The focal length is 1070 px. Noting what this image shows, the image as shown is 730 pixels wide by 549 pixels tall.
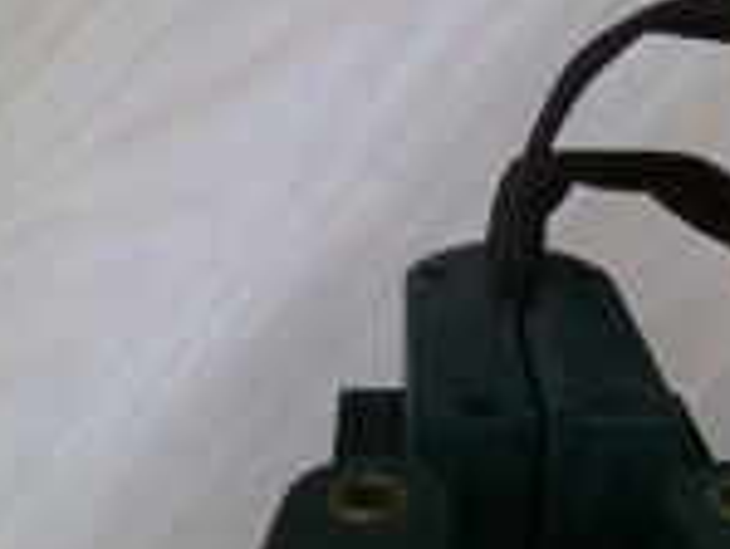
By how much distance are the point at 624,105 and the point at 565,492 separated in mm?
112

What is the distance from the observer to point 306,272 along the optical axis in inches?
7.35

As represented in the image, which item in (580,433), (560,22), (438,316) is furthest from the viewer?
(560,22)

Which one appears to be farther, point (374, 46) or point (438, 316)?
point (374, 46)

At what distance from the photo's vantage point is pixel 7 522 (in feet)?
0.620

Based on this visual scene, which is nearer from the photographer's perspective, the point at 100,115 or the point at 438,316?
the point at 438,316

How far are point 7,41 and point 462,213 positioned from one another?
0.311ft

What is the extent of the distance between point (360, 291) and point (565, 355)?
0.303ft

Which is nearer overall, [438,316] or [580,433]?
[580,433]

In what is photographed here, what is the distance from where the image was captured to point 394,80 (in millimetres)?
190

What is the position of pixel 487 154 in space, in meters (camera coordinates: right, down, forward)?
(0.021, -0.020, 0.184)

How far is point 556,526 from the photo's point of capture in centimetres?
8.4

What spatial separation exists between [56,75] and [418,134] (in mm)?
71

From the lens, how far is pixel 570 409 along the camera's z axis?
0.276ft

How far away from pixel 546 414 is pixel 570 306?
0.069ft

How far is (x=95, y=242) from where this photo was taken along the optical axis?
19.6cm

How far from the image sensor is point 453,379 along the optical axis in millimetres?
92

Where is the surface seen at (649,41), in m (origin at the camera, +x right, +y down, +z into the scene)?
(0.049, -0.040, 0.182)

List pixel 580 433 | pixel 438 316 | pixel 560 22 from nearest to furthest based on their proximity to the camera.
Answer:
pixel 580 433 < pixel 438 316 < pixel 560 22

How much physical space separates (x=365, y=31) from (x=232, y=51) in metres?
0.025

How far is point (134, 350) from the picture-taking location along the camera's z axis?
0.190 metres

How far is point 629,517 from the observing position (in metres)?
0.082

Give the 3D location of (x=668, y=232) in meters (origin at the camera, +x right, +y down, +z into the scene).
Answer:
(0.051, -0.007, 0.174)
